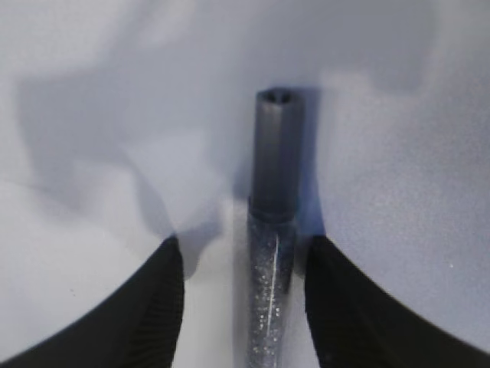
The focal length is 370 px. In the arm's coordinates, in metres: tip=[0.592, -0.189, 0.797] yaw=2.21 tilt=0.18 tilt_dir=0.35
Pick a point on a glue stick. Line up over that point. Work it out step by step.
Glue stick: pixel (272, 254)
Where the gripper would land: (242, 248)
Gap right in the picture ~ 0.009 m
Gap up in the picture ~ 0.011 m
Picture right, in the arm's axes = (cos(yaw), sin(yaw)) = (cos(2.21), sin(2.21)) = (-0.597, 0.803)
Picture up, in the arm's axes = (-sin(yaw), cos(yaw)) = (-0.803, -0.597)
Move = gap right * picture right + gap up * picture up = 0.009 * (-0.597, 0.803) + 0.011 * (-0.803, -0.597) = (-0.014, 0.001) m
Goal = tip + move = (0.592, -0.189) + (-0.014, 0.001) = (0.578, -0.188) m
Length of the move = sqrt((-0.014)**2 + 0.001**2) = 0.014 m
Lined up to begin with (within 0.02 m)? 0.014 < 0.02, so yes
